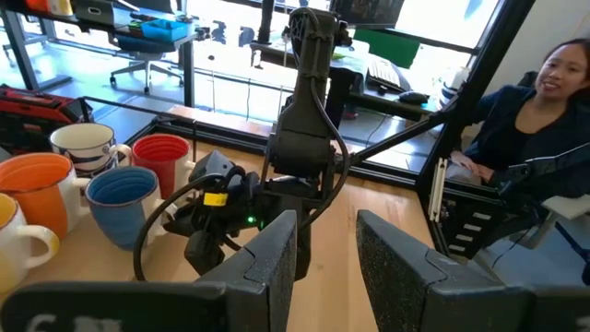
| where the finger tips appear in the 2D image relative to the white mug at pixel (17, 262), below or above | above |
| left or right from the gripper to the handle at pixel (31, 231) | left |
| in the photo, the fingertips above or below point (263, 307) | above |
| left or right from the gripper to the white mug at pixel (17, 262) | left |
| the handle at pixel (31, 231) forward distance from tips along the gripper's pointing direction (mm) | 196 |
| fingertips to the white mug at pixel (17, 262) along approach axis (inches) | 7.5 |
